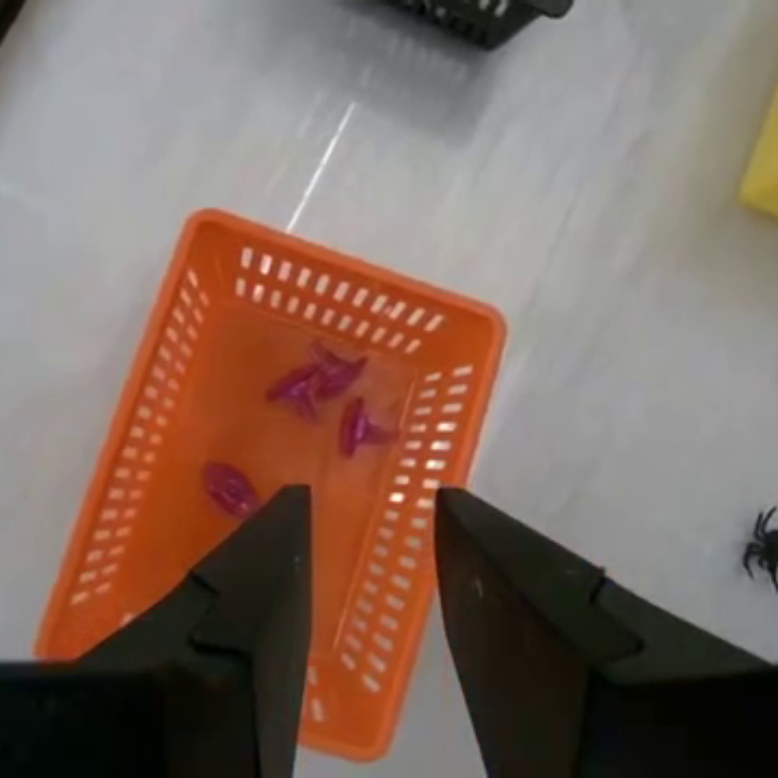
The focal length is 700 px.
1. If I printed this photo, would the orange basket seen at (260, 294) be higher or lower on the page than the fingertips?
higher
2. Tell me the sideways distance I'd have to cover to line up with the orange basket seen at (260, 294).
left 1.2 in
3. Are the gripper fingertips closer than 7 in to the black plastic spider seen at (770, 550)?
no
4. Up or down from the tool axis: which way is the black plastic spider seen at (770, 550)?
down
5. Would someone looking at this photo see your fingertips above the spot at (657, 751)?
yes
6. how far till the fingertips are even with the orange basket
6.7 in
